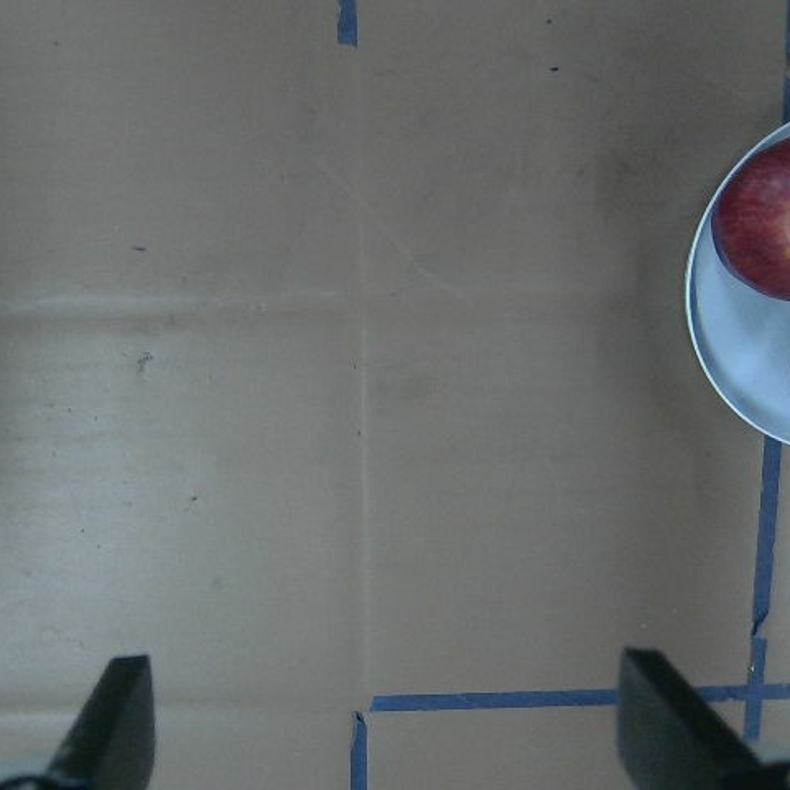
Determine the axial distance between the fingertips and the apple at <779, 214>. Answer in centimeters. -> 19.7 cm
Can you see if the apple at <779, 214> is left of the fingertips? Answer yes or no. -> no
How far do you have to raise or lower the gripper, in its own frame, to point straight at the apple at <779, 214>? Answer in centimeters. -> 12.0 cm up
